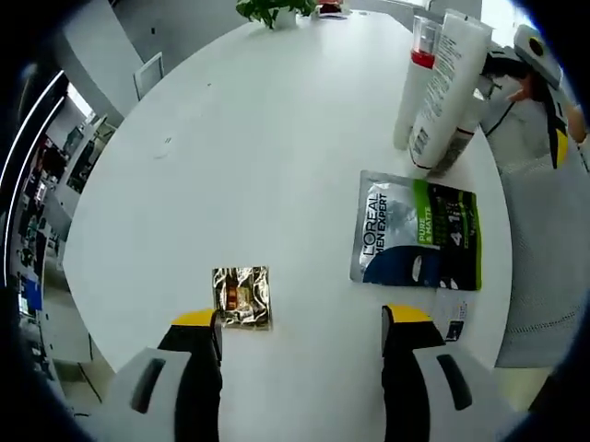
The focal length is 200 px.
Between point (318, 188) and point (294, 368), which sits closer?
point (294, 368)

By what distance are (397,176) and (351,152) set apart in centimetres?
6.1

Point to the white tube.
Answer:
(447, 87)

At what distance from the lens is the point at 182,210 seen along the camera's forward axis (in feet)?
0.746

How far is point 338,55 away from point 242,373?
1.981 feet

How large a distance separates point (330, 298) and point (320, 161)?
0.149 metres

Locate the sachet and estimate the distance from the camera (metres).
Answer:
[417,230], 0.168 metres

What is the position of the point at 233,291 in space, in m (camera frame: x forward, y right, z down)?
(0.178, -0.066, 0.071)

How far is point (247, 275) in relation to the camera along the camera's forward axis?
18.2 cm

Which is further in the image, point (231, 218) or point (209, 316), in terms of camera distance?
point (231, 218)

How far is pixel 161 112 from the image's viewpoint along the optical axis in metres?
0.379

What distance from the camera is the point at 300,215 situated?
7.75 inches

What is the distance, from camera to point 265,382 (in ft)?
0.454

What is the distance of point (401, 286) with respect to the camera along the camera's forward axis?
155 mm

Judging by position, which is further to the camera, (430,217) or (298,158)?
(298,158)

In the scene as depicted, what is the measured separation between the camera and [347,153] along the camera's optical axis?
8.55 inches

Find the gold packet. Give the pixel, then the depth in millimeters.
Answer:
[242, 296], 175 millimeters

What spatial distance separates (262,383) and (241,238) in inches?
6.11

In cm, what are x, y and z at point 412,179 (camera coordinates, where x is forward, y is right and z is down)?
(18.8, 12.6, -4.6)

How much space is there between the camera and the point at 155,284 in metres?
0.194
